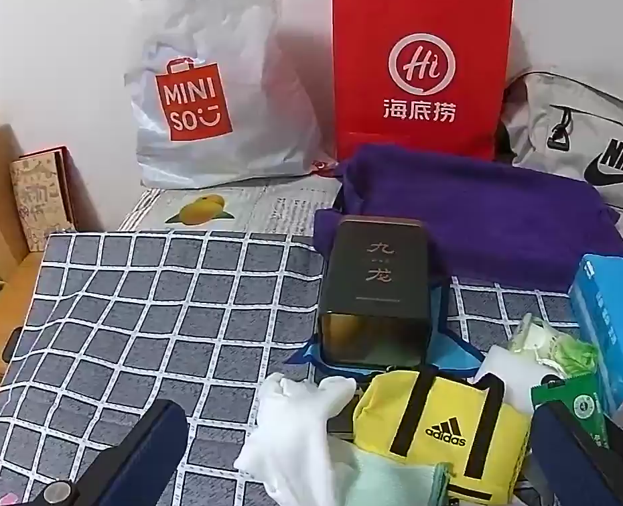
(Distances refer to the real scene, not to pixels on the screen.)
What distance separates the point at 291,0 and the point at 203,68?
23.7 cm

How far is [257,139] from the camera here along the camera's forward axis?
49.0cm

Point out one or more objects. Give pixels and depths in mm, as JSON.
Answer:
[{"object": "Miniso bag", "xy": [214, 68], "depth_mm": 421}, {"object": "black tin", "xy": [374, 289], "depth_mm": 290}, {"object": "purple towel", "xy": [475, 216], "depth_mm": 465}, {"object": "checked cloth", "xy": [153, 303], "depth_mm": 378}]

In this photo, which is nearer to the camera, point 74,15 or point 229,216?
point 229,216

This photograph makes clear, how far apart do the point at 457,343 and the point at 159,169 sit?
17.55 inches

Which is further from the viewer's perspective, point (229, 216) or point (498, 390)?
point (229, 216)

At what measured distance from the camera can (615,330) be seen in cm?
25.0

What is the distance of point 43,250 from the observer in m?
0.778

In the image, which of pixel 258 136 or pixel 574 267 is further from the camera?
pixel 258 136

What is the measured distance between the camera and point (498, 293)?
1.189 feet

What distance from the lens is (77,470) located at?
0.235 metres

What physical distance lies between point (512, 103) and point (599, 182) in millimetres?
177

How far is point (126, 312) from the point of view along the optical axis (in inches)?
14.48

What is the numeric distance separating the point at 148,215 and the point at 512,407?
1.520 feet

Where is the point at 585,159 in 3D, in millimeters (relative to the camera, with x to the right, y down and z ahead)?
(376, -140, 471)

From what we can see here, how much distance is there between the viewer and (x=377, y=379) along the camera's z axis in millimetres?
252

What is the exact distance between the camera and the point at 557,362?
272mm

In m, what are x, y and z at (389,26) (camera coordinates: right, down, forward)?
(0.089, -0.286, 0.453)
